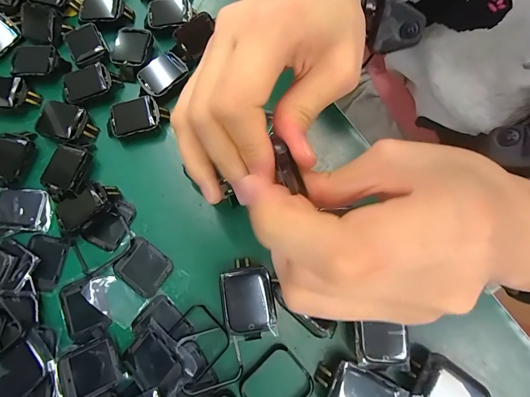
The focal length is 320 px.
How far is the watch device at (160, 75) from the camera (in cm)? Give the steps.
Endpoints: (143, 90), (181, 59)
Actual span ≈ 4.3 cm
Span in pixels = √((181 − 143)² + (90 − 59)²) = 49 px
Distance from the camera = focal length × actual span / span in pixels = 320 × 4.3 / 49 = 28.1 cm
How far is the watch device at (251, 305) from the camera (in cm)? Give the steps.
Endpoints: (244, 262), (244, 338)
Actual span ≈ 5.4 cm
Span in pixels = 338 − 262 = 76 px
Distance from the camera = focal length × actual span / span in pixels = 320 × 5.4 / 76 = 22.7 cm
